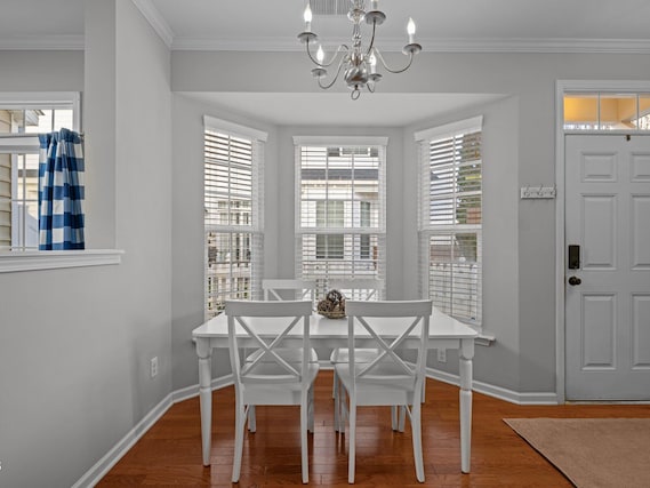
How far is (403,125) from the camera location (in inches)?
148

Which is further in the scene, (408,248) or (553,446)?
(408,248)

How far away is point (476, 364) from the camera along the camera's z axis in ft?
10.6

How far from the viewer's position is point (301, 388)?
2015 millimetres

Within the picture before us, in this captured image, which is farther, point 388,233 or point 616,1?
point 388,233

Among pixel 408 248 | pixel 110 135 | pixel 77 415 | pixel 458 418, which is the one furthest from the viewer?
pixel 408 248

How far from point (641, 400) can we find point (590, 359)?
51cm

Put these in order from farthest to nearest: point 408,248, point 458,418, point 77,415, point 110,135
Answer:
point 408,248 > point 458,418 > point 110,135 > point 77,415

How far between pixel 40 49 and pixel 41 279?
2501 millimetres

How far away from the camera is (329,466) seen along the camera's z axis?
2.13 metres

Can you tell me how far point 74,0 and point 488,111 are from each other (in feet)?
10.3

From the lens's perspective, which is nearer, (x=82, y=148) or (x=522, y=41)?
(x=82, y=148)

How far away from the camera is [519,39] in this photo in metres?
2.98

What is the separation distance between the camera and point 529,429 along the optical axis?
2.54 meters

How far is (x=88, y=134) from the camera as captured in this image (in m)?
2.25

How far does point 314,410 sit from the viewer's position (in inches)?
111

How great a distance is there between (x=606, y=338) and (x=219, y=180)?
341 centimetres

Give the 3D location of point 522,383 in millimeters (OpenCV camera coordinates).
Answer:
(1552, 1094, 2995)

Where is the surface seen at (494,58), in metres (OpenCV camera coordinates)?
(1.35, -1.47, 3.04)

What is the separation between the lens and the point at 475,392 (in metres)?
3.19

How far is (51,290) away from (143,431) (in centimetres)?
132

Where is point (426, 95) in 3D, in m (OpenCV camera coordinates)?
(0.82, -1.19, 3.07)

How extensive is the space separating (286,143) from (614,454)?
135 inches
